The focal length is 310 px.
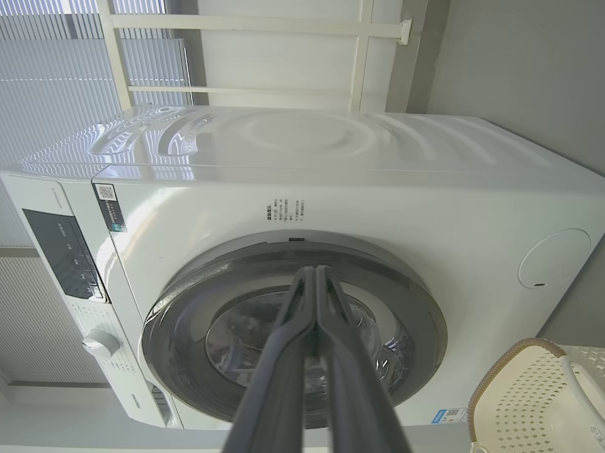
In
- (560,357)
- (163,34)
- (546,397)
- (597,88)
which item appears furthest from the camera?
(163,34)

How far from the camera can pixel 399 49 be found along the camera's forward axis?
864mm

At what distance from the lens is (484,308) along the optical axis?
1.429ft

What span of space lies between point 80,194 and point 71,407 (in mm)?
1611

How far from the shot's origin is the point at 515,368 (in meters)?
0.423

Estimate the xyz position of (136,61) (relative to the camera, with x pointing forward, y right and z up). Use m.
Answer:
(0.900, -0.495, 0.493)

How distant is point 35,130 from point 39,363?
1.207 m

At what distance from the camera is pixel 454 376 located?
541mm

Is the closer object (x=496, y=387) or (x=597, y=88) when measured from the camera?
(x=597, y=88)

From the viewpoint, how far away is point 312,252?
344 millimetres

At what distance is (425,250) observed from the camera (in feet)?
1.247

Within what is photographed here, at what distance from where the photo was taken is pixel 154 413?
2.089ft

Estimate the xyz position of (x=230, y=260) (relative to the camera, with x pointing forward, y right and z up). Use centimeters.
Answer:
(35.6, -8.2, -3.9)

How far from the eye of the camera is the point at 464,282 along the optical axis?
408 millimetres

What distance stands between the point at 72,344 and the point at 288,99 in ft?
4.895

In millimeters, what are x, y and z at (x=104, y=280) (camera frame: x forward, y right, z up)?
(428, -278, -76)

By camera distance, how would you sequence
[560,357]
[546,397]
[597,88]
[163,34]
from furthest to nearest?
[163,34] → [546,397] → [597,88] → [560,357]

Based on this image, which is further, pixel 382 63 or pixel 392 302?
pixel 382 63

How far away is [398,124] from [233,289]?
40.7 centimetres

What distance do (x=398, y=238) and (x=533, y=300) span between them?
23.9cm

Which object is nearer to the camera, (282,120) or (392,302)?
(392,302)

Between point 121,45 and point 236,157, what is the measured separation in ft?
2.445

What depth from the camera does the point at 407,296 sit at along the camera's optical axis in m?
0.364
